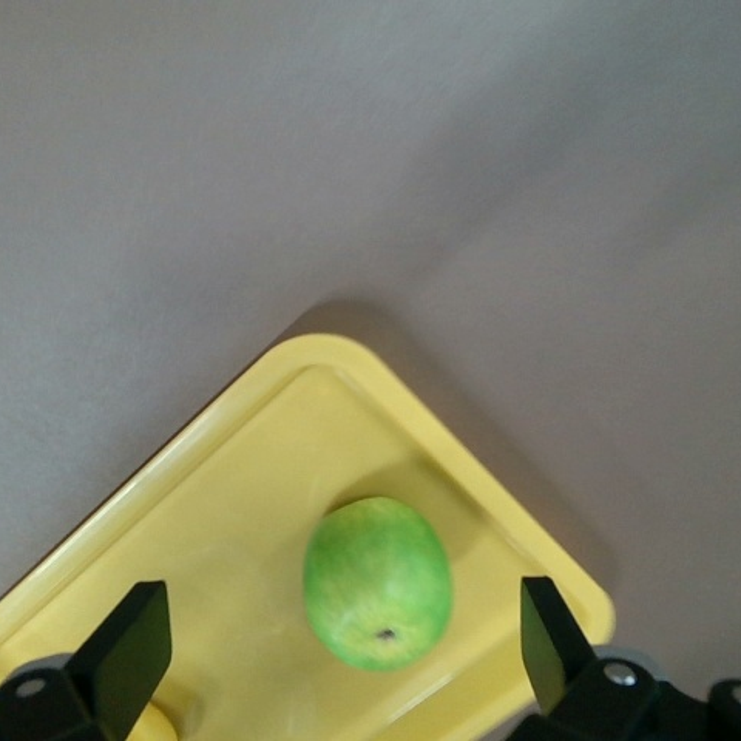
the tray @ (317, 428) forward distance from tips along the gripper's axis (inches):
6.4
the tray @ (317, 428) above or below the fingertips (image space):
above
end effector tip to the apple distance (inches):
4.9
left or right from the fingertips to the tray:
left
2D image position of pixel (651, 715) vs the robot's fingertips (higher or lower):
lower
